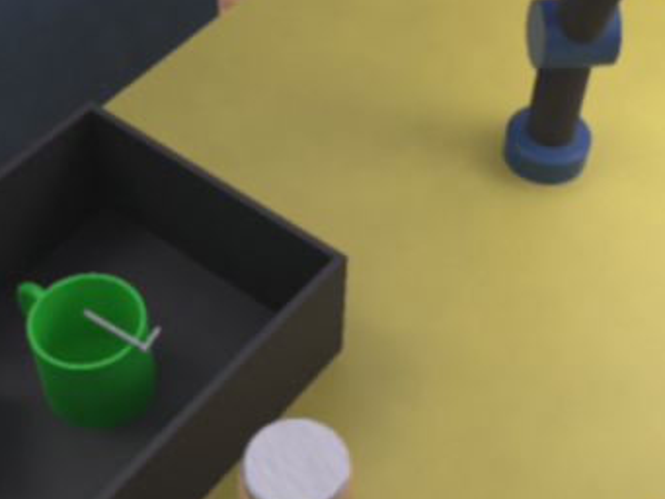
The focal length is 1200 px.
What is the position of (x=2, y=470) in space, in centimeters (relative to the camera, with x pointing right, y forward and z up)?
(-24.3, 89.3, -16.3)

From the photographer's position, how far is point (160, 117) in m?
1.133

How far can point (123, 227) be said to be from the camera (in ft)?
3.424

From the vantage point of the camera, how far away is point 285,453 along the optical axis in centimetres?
74.2

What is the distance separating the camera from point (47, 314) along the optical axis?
2.979 feet

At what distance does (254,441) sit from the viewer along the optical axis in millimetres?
746

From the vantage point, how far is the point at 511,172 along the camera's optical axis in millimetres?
1101

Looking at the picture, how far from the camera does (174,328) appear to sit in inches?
38.49

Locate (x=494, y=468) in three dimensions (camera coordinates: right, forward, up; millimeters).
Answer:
(122, 907, -165)

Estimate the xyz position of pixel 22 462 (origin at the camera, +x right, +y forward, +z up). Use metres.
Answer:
(-0.230, 0.897, -0.158)

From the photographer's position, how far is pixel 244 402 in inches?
33.72

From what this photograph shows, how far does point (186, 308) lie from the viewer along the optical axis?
99.0 centimetres
